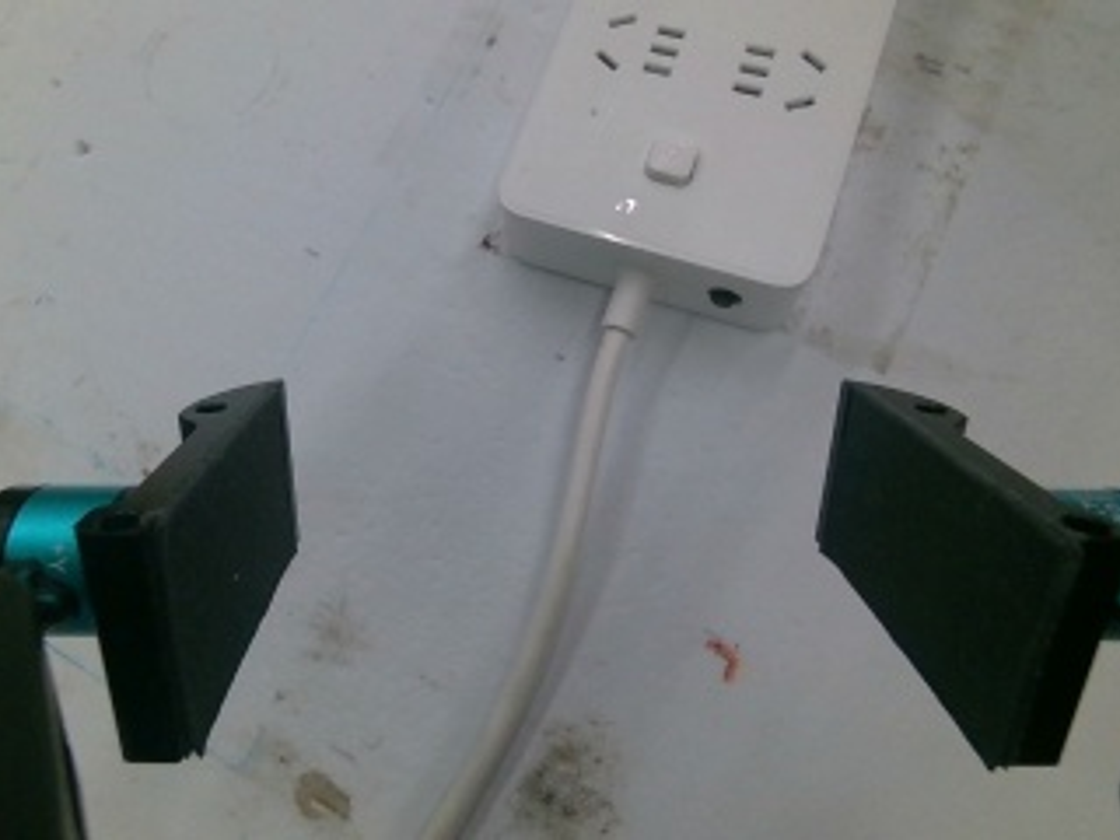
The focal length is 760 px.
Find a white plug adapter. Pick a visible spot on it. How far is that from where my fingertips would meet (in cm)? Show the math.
Where the fingertips would meet: pixel (559, 463), depth ≈ 11.2 cm
White plug adapter: pixel (673, 176), depth ≈ 19.5 cm
Ahead = object depth − fingertip depth = 19.5 − 11.2 = 8.3 cm
Right of the fingertips ≈ 3.8 cm
Down from the fingertips ≈ -6.9 cm
Total distance = √(ahead² + right² + down²) = √(8.3² + 3.8² + (-6.9)²) = 11.4 cm
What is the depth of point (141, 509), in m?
0.07
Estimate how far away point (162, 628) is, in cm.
7.2
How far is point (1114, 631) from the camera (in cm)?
7.4
